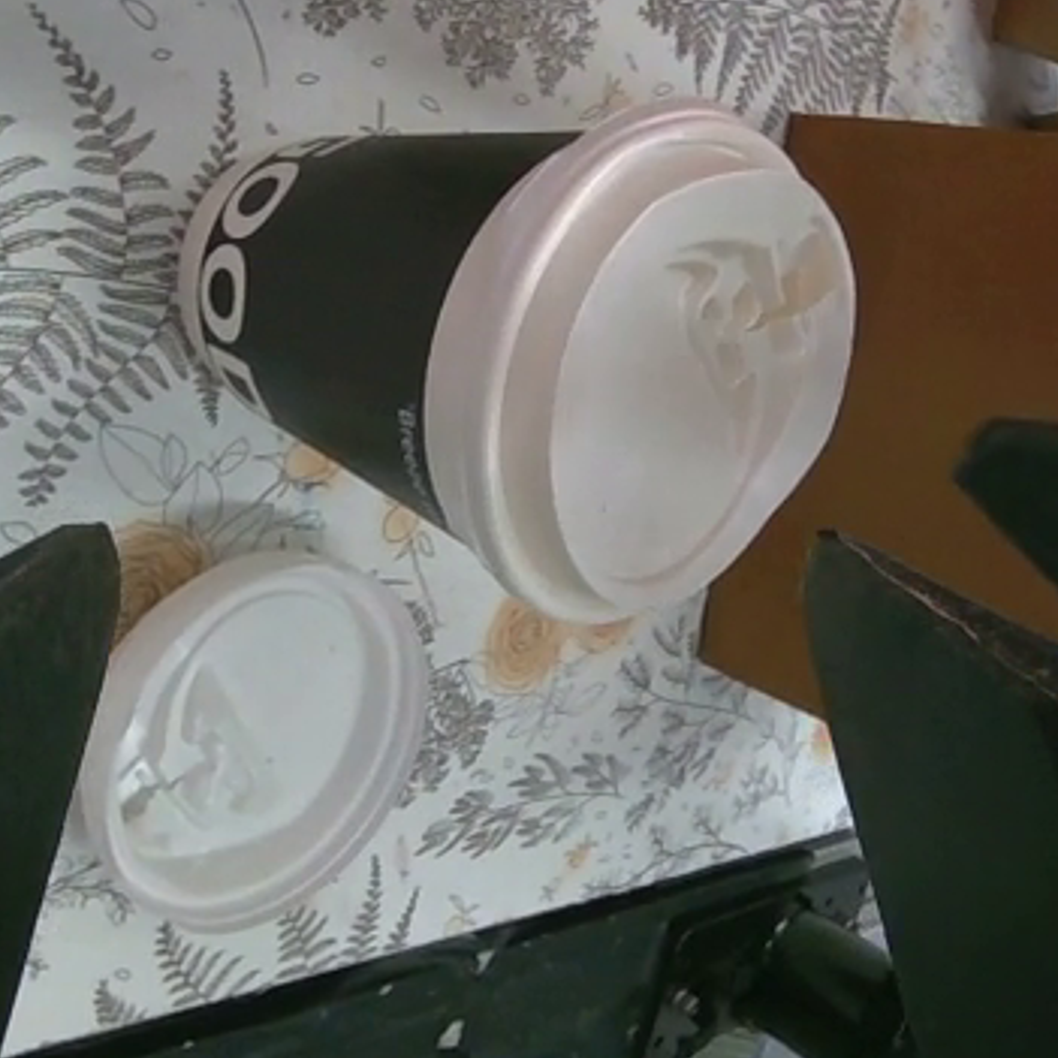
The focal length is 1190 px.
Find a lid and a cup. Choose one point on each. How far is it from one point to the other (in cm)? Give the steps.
Lid: at (263, 703), depth: about 28.9 cm
Cup: at (571, 342), depth: about 17.4 cm
Difference in the image plane: about 10.4 cm
Depth difference = 28.9 - 17.4 = 11.5 cm
Distance = sqrt(difference in the image plane^2 + depth difference^2) = sqrt(10.4^2 + 11.5^2) = 15.5 cm
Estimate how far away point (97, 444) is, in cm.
25.3
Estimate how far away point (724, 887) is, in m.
0.53
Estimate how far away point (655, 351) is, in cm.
18.9
